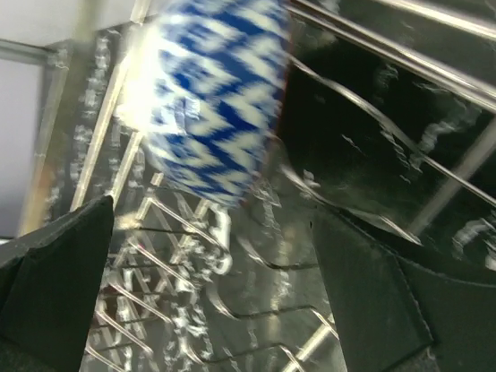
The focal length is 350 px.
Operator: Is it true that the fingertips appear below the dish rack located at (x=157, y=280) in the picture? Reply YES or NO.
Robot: NO
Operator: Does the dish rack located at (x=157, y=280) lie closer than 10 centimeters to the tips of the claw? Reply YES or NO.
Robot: NO
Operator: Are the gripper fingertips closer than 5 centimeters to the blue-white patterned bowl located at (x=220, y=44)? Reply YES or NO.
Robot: NO
